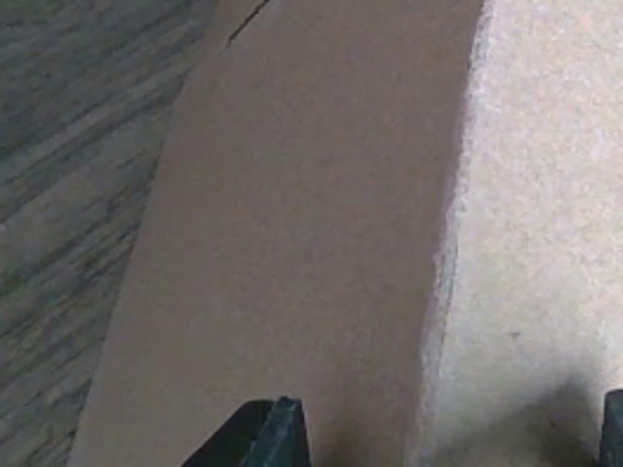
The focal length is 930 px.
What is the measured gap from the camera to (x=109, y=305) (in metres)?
0.252

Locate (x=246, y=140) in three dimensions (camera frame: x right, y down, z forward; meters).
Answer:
(-0.011, -0.016, 0.162)

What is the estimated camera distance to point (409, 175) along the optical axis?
95mm

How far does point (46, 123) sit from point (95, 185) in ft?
0.068

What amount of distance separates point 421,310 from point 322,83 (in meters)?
0.052

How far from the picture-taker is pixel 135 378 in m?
0.190

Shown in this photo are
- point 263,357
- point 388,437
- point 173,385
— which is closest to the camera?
point 388,437

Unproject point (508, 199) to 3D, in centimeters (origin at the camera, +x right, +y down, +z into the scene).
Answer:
(1.9, -0.3, 8.9)

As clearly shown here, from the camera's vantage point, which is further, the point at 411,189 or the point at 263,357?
the point at 263,357

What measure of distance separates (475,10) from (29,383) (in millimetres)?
185

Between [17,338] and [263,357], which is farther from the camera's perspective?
[17,338]

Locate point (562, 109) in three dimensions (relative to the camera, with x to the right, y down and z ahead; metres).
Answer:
(0.026, -0.013, 0.092)

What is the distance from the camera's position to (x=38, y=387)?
0.245m

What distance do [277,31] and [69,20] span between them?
0.114 meters

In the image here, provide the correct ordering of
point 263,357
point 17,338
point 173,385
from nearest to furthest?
1. point 263,357
2. point 173,385
3. point 17,338

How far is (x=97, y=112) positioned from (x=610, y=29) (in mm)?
185

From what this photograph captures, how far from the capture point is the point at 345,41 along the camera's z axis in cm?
12.6

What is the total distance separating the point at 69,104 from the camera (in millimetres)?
256

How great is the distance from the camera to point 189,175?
0.202 m

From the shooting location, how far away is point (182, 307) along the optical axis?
0.169 metres

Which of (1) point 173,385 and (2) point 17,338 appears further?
(2) point 17,338

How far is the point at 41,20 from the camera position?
25.6cm
